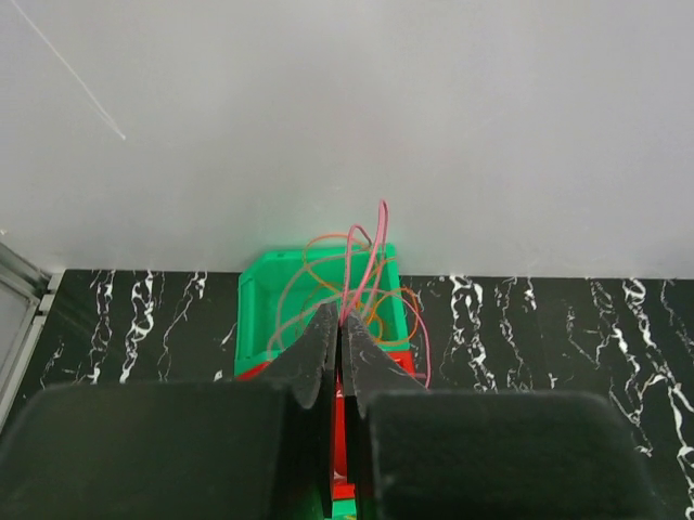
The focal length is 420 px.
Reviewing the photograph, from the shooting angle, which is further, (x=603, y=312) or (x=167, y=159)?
(x=603, y=312)

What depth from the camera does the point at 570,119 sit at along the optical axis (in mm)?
314

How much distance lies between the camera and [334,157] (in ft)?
1.16

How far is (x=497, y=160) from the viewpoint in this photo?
1.160 ft

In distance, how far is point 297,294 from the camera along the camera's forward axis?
0.52 m

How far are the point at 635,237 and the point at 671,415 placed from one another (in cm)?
19.5

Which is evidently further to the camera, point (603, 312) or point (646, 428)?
point (603, 312)

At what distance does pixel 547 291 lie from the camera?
1.717ft

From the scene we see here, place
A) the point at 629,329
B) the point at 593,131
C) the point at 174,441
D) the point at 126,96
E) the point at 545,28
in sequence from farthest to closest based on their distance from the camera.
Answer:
the point at 629,329, the point at 593,131, the point at 126,96, the point at 545,28, the point at 174,441

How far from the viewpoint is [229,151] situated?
13.67 inches

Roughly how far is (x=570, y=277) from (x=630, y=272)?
2.77 inches

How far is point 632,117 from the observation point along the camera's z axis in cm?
31.1

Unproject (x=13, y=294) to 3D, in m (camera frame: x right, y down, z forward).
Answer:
(-0.415, 0.037, 0.518)

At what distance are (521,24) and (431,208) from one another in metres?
0.19

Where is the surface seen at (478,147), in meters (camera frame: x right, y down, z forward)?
(0.105, -0.094, 0.341)

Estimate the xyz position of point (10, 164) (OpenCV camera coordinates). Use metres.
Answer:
(-0.295, -0.087, 0.365)

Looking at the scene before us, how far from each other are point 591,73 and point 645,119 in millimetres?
71

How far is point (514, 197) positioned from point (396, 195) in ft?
0.37

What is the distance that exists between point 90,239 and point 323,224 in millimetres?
269

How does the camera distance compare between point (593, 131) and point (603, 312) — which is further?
point (603, 312)

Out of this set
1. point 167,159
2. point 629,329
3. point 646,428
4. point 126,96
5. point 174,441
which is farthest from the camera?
point 629,329

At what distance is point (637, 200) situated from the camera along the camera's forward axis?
1.308 feet

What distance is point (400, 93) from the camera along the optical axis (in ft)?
0.97
